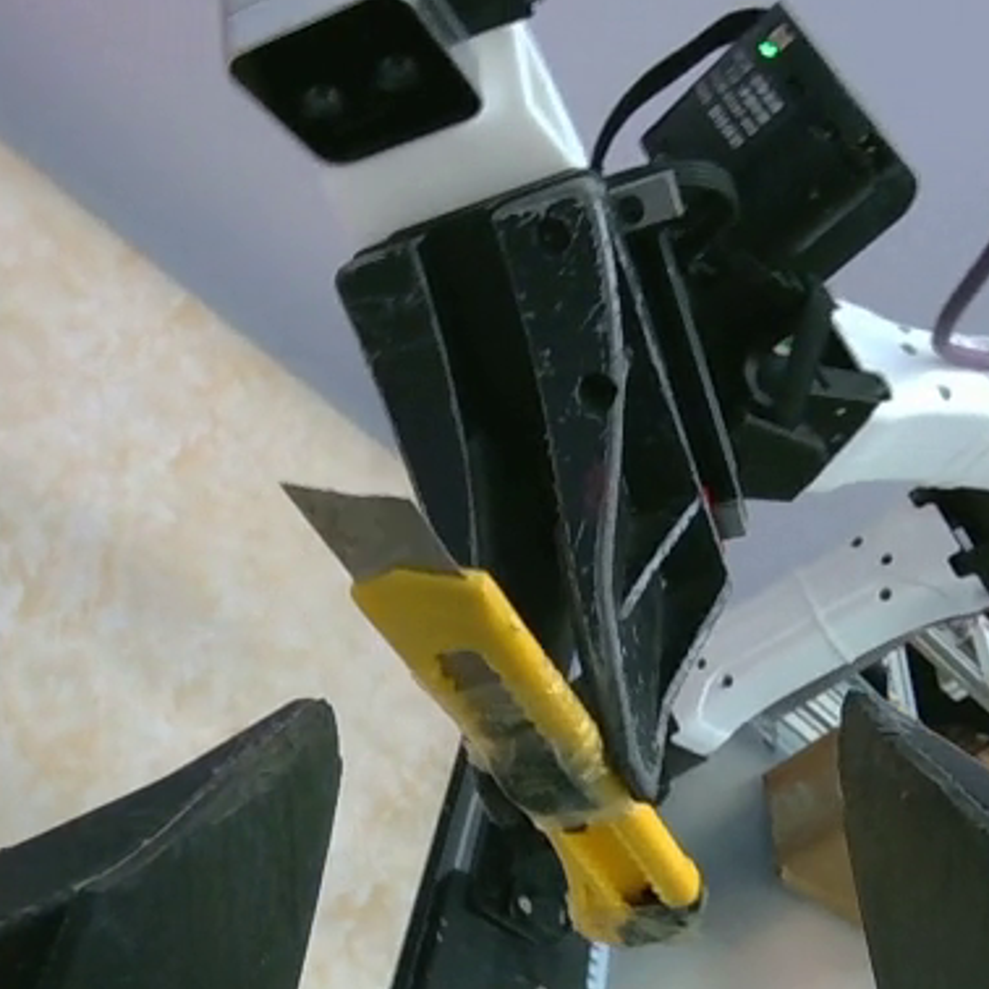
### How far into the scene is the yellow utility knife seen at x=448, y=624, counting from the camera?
0.160 m

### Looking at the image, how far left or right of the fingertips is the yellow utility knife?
Left by 0.021 m

